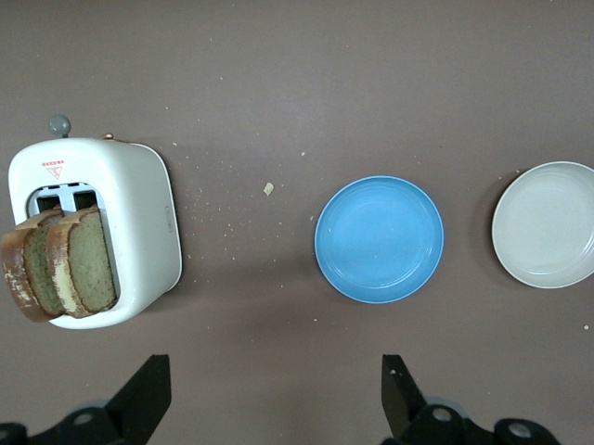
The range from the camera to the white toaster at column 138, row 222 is 43.0 centimeters.
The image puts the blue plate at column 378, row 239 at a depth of 56.8 centimeters.
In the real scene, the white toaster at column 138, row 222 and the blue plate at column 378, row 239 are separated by 34.7 centimeters, point to point.
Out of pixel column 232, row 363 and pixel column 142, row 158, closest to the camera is pixel column 142, row 158.
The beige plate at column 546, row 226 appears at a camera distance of 56.6 centimeters.
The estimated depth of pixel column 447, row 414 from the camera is 10.2 centimeters.
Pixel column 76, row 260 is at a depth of 35.0 centimeters.
